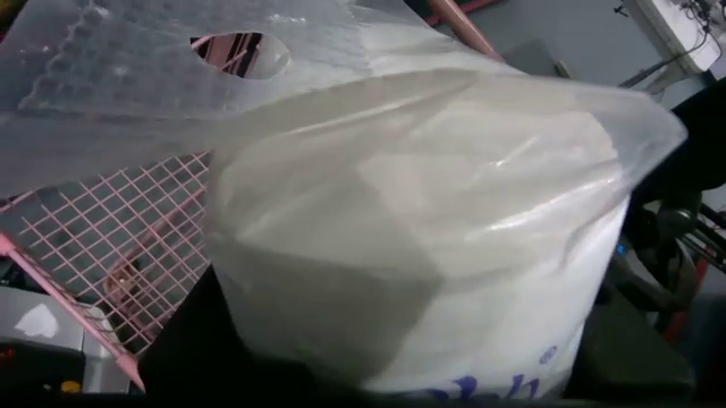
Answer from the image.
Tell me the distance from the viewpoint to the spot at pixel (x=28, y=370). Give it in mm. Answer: 723
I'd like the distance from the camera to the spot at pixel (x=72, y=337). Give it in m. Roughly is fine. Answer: 0.76
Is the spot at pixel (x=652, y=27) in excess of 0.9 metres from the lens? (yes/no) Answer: yes
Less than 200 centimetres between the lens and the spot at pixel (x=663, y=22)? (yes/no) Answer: yes
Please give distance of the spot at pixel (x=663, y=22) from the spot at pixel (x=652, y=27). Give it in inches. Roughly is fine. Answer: 2
